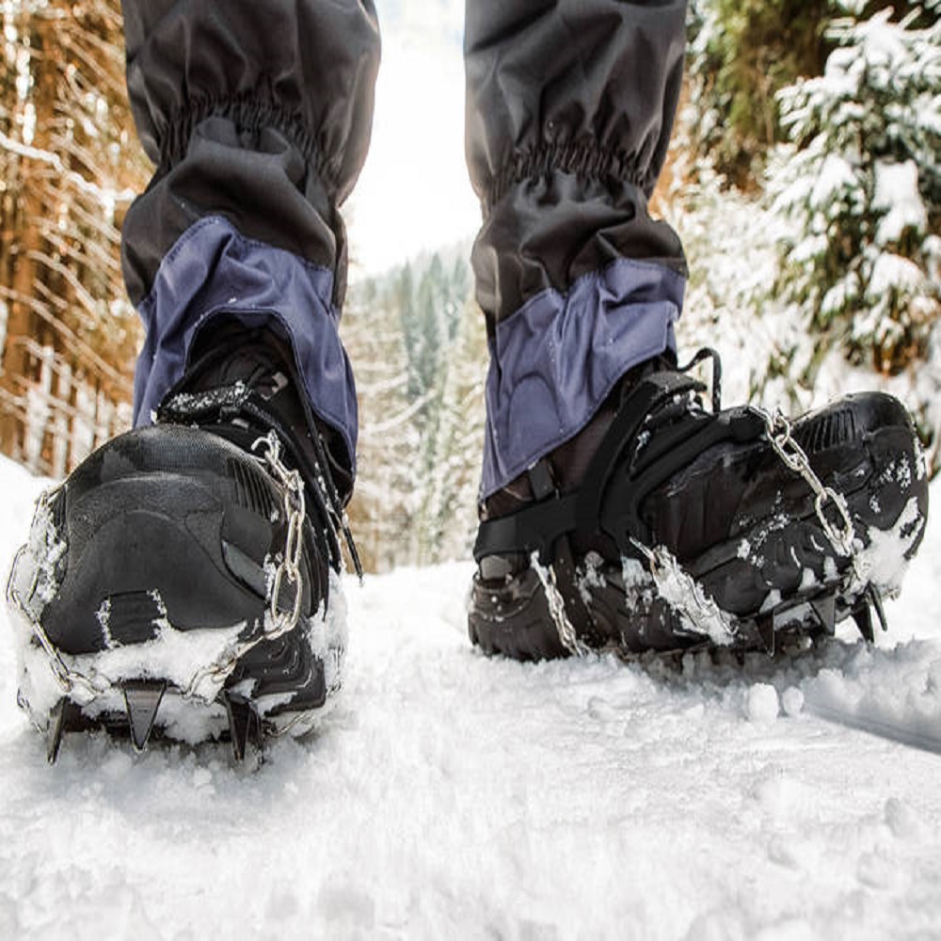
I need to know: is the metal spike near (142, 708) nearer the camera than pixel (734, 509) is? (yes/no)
Yes

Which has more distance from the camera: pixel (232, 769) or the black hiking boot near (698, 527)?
black hiking boot near (698, 527)

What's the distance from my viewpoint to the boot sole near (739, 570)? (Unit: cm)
58.7

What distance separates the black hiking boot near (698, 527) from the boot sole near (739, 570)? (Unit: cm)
3.4

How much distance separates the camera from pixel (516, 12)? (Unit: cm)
76.8

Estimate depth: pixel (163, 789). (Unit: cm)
46.1

